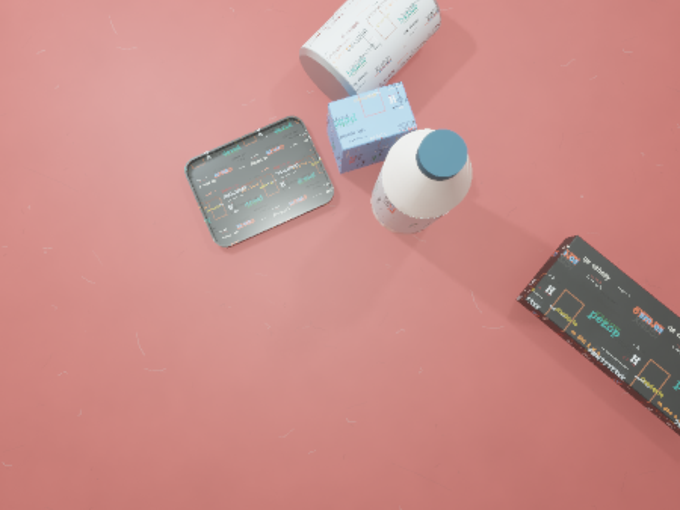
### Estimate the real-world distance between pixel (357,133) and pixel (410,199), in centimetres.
8.3 centimetres.

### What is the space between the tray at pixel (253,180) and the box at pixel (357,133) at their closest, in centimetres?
1.1 centimetres.

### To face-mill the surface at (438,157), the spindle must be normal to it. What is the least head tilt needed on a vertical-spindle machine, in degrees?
0°.

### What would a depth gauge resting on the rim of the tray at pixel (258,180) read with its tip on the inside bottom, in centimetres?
0.9 centimetres.

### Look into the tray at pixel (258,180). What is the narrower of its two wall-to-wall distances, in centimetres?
8.4 centimetres.

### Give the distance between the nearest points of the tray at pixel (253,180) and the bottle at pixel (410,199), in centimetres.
3.4 centimetres.

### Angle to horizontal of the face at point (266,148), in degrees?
0°.

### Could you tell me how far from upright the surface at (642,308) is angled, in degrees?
90°.

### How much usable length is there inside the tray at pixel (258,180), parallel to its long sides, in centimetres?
11.3 centimetres.

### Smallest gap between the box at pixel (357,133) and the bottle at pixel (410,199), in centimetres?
1.0 centimetres.

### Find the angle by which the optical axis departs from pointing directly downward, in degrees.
4°.

